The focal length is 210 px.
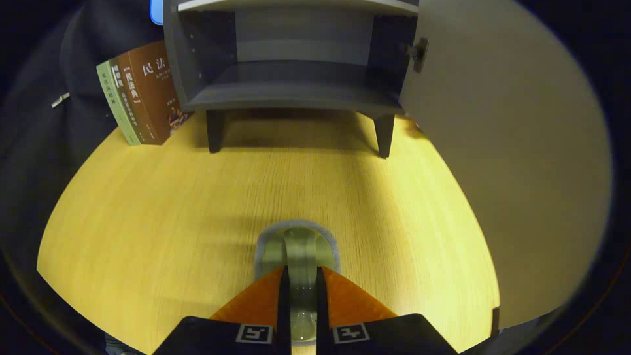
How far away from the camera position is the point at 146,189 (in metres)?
0.297

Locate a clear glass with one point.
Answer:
(298, 253)

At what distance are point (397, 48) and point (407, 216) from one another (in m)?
0.311

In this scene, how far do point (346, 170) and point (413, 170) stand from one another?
13.0 centimetres

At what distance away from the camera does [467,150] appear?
161 millimetres

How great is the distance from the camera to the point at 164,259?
21.7cm

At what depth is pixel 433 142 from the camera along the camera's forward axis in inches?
8.51

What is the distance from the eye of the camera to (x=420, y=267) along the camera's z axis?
0.236 meters

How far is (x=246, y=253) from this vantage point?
0.788 ft

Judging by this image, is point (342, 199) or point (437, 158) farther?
point (437, 158)

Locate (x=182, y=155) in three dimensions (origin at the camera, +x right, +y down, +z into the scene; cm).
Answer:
(-26.2, -5.1, 36.4)

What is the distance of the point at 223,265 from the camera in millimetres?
226

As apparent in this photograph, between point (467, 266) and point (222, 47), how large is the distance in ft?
2.097

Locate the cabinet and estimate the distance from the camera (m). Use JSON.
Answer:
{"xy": [293, 37], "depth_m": 0.421}

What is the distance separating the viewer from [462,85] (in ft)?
0.500

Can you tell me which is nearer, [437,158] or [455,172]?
[455,172]

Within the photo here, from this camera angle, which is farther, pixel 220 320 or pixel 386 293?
pixel 386 293

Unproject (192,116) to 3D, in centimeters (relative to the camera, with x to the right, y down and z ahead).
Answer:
(-31.9, -18.6, 47.5)

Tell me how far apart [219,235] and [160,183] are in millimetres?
177
